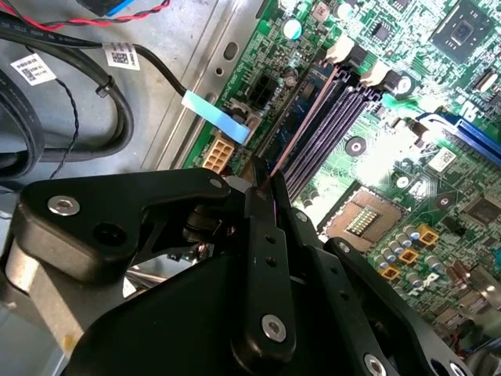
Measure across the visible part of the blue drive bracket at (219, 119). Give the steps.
Real span ≈ 3.6 cm
Opposite edges: (183, 96), (246, 137)
Apparent span = sqrt((246 - 183)^2 + (137 - 96)^2) = 75 px
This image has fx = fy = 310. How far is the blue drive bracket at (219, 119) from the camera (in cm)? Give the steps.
Depth = focal length * real span / apparent span = 310 * 3.6 / 75 = 14.9 cm
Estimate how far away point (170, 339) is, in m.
0.059
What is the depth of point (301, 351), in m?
0.067
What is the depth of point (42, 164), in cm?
18.7
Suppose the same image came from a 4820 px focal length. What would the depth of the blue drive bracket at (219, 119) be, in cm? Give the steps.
Depth = focal length * real span / apparent span = 4820 * 3.6 / 75 = 231.4 cm
